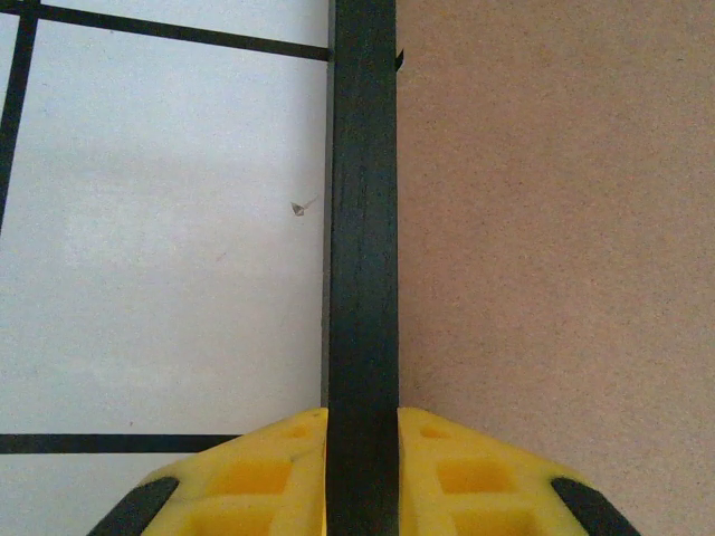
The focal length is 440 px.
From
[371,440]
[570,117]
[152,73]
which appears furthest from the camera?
[570,117]

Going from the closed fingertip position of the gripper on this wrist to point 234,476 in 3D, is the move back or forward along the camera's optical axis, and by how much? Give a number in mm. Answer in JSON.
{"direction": "back", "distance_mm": 23}

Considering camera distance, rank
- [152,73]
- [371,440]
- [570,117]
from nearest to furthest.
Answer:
[371,440], [152,73], [570,117]

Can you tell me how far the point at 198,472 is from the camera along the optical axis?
0.07 m

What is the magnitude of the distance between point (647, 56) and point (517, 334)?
0.10 meters

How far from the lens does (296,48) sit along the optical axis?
0.12 m

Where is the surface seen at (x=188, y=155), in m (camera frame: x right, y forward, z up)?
(-0.041, 0.108, 0.028)

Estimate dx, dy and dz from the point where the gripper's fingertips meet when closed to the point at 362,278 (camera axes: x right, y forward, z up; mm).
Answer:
(0, 2, 32)

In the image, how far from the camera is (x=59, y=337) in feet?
0.32

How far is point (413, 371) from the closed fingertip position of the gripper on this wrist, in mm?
23

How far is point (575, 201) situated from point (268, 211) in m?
0.09

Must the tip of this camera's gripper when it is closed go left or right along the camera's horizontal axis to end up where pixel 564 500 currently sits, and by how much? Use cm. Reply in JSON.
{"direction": "right", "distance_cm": 2.7}

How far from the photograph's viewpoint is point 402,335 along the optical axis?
0.362 feet

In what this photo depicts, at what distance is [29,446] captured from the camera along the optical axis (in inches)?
3.64

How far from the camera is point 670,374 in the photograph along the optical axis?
0.403 ft

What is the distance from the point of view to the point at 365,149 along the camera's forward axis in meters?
0.10

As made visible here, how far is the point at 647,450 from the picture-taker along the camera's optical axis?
11.8 centimetres

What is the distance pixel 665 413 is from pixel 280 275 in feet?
0.36

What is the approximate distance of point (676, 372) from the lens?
12.3cm

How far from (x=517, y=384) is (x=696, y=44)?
12.8cm

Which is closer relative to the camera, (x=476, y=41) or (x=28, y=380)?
(x=28, y=380)

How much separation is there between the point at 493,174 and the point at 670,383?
77 mm

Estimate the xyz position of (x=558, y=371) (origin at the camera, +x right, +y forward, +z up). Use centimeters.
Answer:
(5.4, 11.7, -2.7)

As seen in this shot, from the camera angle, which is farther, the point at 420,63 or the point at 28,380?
the point at 420,63

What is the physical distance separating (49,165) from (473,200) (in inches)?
4.12

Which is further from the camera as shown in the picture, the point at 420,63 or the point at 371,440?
the point at 420,63

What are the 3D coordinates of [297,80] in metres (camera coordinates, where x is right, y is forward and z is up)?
(-0.015, 0.116, 0.050)
